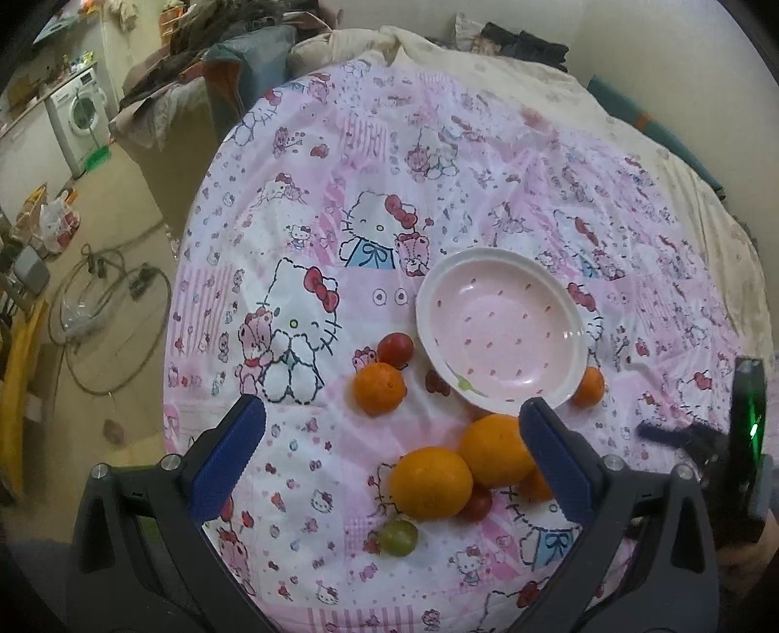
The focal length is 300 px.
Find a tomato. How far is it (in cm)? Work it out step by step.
Pixel: (396, 348)
Edge pixels: (379, 342), (412, 355)
Apparent size = √((412 - 379)² + (355 - 342)²) = 35 px
Physical size ≈ 3.0 cm
Depth = focal length · physical size / apparent size = 300 · 3.0 / 35 = 25.7 cm
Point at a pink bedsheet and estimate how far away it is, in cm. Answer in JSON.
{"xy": [361, 172], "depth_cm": 39.9}
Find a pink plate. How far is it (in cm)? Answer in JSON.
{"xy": [501, 332], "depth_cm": 31.4}
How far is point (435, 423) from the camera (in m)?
0.251
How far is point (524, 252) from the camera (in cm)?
37.7
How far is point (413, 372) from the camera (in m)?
0.271
